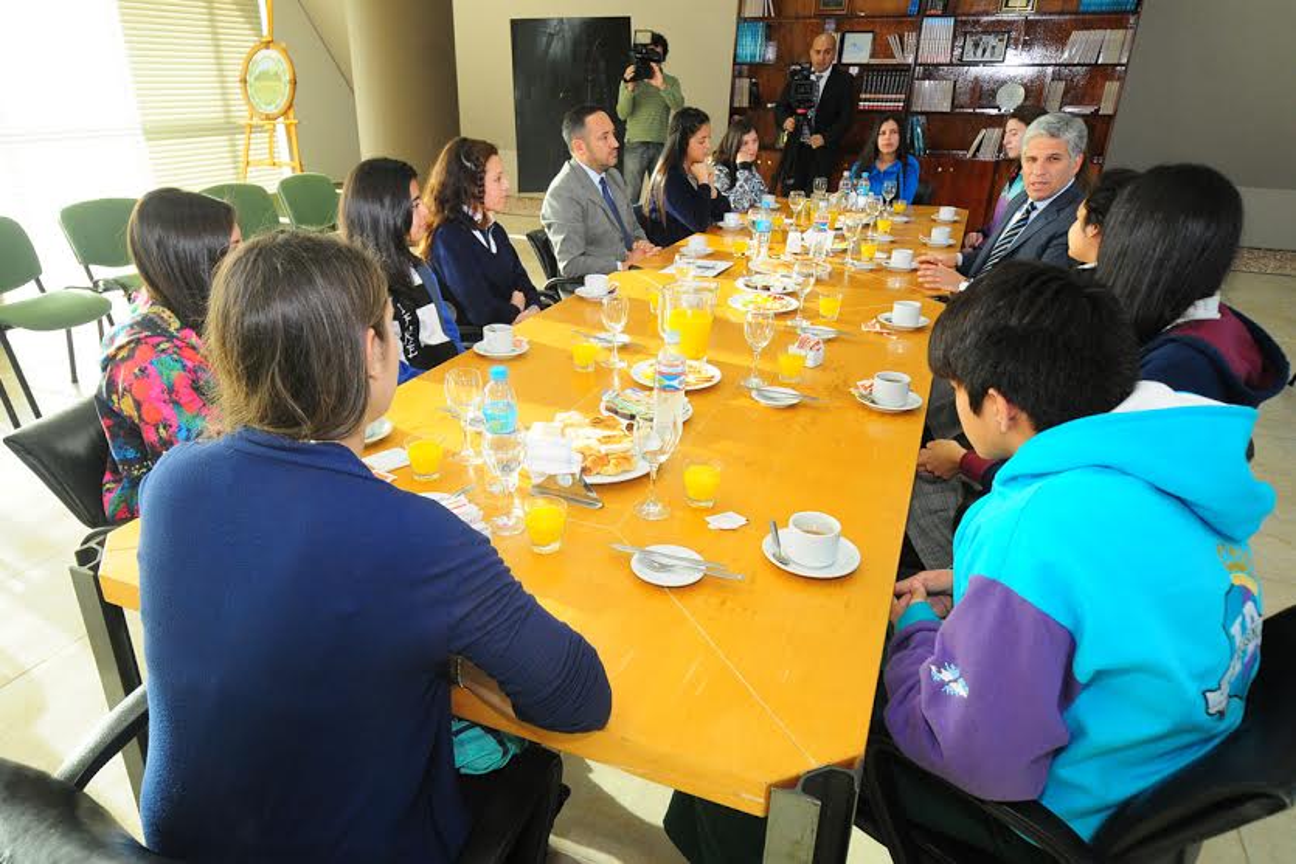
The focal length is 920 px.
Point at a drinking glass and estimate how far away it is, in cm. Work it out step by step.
Location: (506, 472)
Opposite edges: (502, 433), (511, 534)
Size in pixels = sqrt((511 - 502)^2 + (534 - 433)^2) = 101 px
Actual size ≈ 14.8 cm
Distance from the camera = focal length * actual size / size in pixels = 920 * 14.8 / 101 = 134.8 cm
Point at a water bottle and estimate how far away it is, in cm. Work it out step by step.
Location: (669, 383)
Opposite edges: (666, 427), (672, 331)
Size in pixels = sqrt((672 - 666)^2 + (427 - 331)^2) = 96 px
Actual size ≈ 15.7 cm
Distance from the camera = focal length * actual size / size in pixels = 920 * 15.7 / 96 = 150.5 cm
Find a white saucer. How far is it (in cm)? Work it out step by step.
Location: (815, 573)
Opposite edges: (761, 549), (859, 565)
Size in pixels = sqrt((859 - 761)^2 + (565 - 549)^2) = 99 px
Actual size ≈ 13.9 cm
Distance from the camera = focal length * actual size / size in pixels = 920 * 13.9 / 99 = 129.2 cm
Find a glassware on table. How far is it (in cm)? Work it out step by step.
Location: (654, 456)
Opposite edges: (651, 520), (657, 421)
Size in pixels = sqrt((657 - 651)^2 + (520 - 421)^2) = 99 px
Actual size ≈ 15.3 cm
Distance from the camera = focal length * actual size / size in pixels = 920 * 15.3 / 99 = 142.2 cm
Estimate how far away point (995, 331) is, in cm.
117.2
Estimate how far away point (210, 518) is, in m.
0.890
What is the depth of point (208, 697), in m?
0.892
